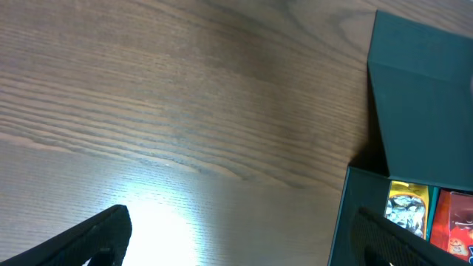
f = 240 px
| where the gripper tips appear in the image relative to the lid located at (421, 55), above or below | below |
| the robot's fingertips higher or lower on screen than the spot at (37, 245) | higher |
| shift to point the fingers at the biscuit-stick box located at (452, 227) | right: 0.300 metres, then down: 0.193 metres |
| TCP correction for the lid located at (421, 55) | right: 0.295 metres, then up: 0.016 metres |
